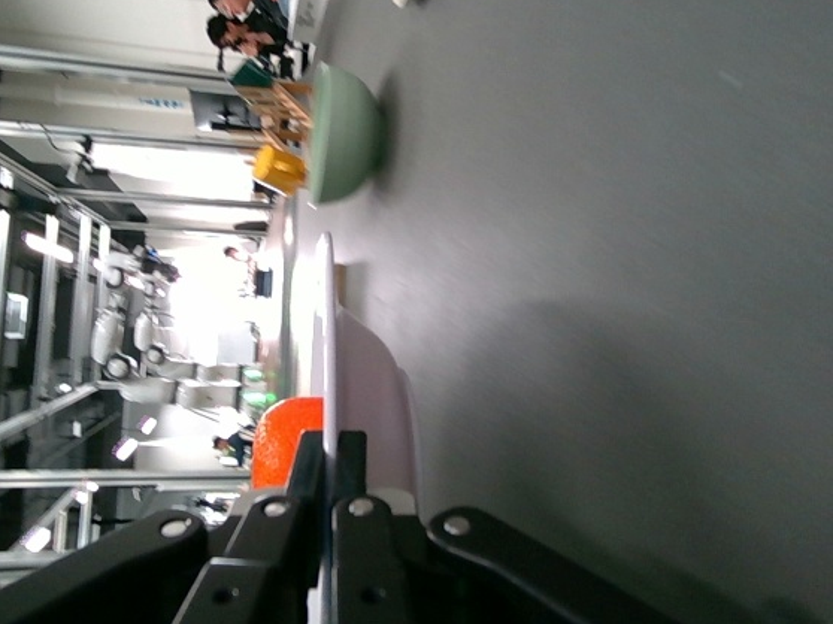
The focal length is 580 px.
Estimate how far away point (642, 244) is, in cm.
16.8
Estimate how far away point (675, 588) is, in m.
0.146
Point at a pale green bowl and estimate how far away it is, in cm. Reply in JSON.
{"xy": [347, 133], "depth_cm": 49.4}
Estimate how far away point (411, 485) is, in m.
0.171
